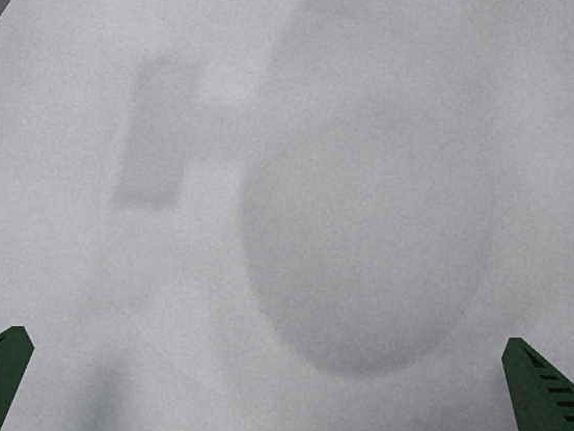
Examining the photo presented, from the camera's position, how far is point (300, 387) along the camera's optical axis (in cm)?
13.8

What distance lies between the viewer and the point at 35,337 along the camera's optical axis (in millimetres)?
143

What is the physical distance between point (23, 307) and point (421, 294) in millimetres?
113

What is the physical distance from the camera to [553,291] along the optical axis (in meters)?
0.125

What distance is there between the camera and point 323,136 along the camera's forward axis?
0.479ft

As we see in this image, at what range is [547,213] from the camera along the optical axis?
12.9 cm

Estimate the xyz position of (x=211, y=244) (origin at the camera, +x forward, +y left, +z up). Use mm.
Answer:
(147, 22, -9)

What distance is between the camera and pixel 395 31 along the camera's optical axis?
0.146 m

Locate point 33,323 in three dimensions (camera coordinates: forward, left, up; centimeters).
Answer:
(14.4, 7.2, -3.1)

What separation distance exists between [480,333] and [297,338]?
51 millimetres

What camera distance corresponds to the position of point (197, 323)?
0.474 feet

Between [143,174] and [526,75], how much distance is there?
115 mm

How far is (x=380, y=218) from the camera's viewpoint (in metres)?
0.141
